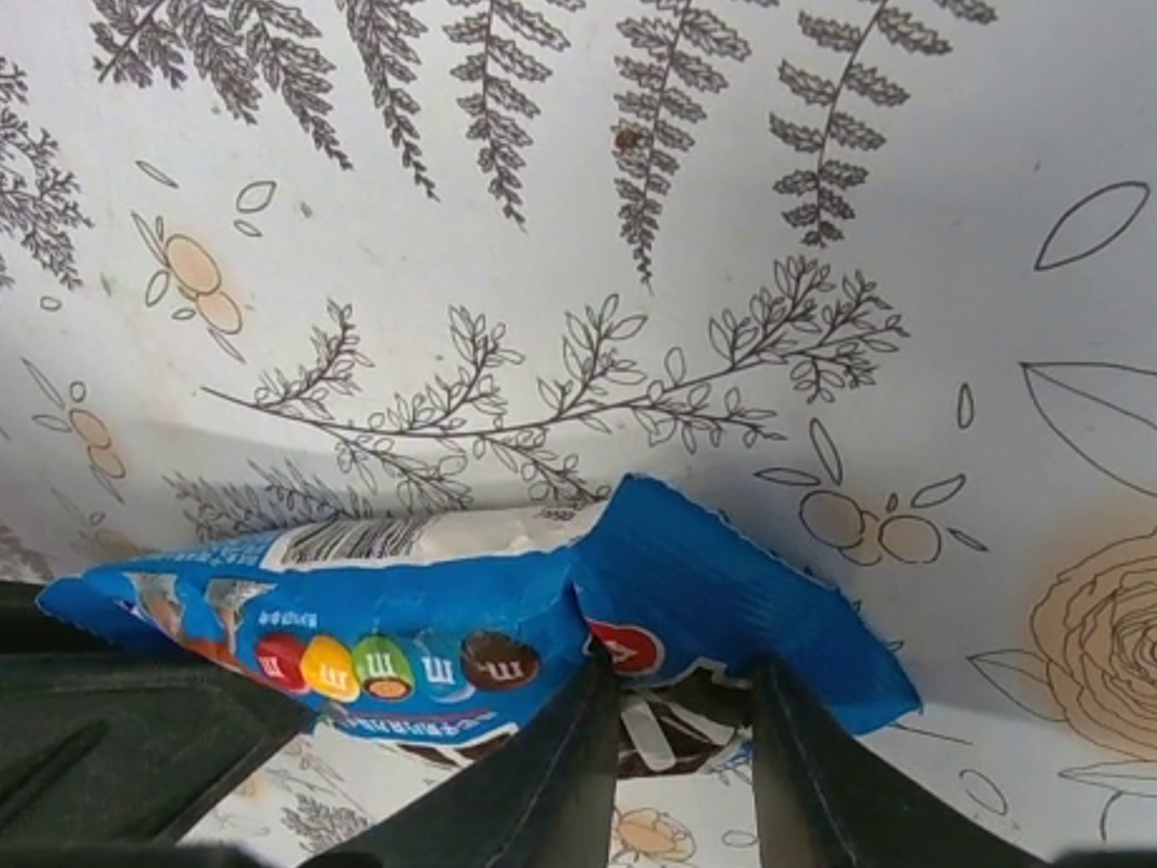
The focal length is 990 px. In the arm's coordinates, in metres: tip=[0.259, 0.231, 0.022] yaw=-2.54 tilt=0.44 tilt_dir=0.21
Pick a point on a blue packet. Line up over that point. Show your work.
Blue packet: at (431, 630)
Spot straight below the gripper: (683, 679)
Error right in the picture ≈ -0.031 m
Error up in the picture ≈ 0.013 m
Picture right, in the arm's axes = (cos(yaw), sin(yaw)) = (cos(-2.54), sin(-2.54)) = (-0.824, -0.566)
Picture up, in the arm's axes = (-sin(yaw), cos(yaw)) = (0.566, -0.824)
Move = error right × picture right + error up × picture up = -0.031 × (-0.824, -0.566) + 0.013 × (0.566, -0.824) = (0.033, 0.007) m
Goal = tip + move = (0.259, 0.231) + (0.033, 0.007) = (0.292, 0.238) m
Distance to move = √(0.033² + 0.007²) = 0.034 m
Lined up before moving (within 0.02 m)? 0.034 ≥ 0.02, so no
